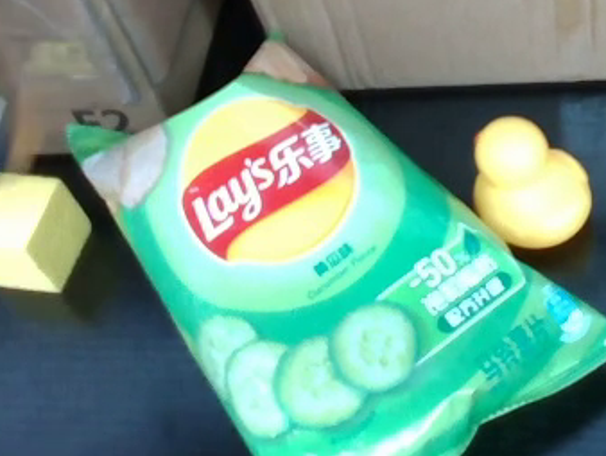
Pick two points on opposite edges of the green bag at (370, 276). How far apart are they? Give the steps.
True size ≈ 17.1 cm
Edge pixels: (252, 59), (463, 447)
Size in pixels = √((463 - 252)² + (447 - 59)²) = 442 px
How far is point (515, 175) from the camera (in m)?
0.428
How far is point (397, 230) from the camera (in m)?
0.388
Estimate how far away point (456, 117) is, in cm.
49.3
